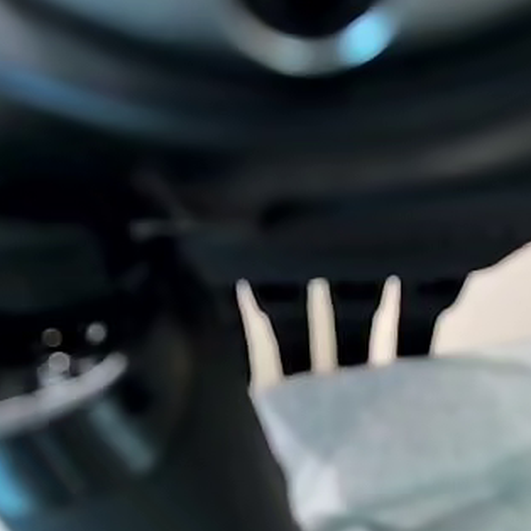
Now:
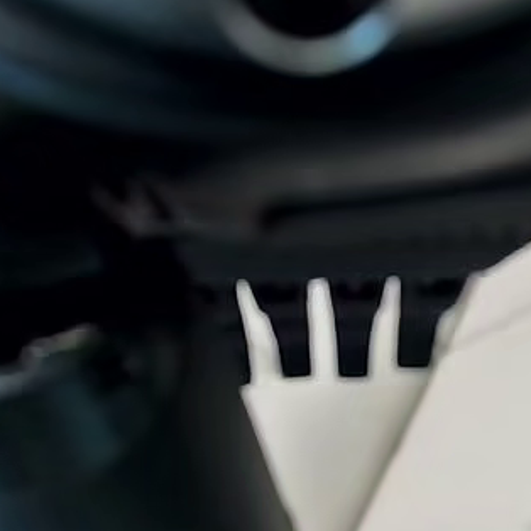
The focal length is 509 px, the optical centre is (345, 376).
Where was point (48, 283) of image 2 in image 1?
on the gripper
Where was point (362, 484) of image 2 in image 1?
hidden
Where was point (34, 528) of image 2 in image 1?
on the gripper
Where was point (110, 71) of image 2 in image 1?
on the gripper
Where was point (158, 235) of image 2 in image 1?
on the gripper
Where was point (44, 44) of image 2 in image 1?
on the gripper
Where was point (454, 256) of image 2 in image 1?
on the gripper
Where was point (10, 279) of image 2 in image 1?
on the gripper
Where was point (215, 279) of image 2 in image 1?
on the gripper
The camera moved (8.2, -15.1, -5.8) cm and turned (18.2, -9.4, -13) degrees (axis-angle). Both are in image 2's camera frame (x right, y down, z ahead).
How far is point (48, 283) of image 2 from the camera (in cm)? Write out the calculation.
Match in image 1: it moves with the camera, so can't triangulate
Estimated depth ≈ 5.7 cm
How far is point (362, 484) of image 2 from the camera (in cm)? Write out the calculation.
Match in image 1: hidden, so can't triangulate
Estimated depth ≈ 52.4 cm
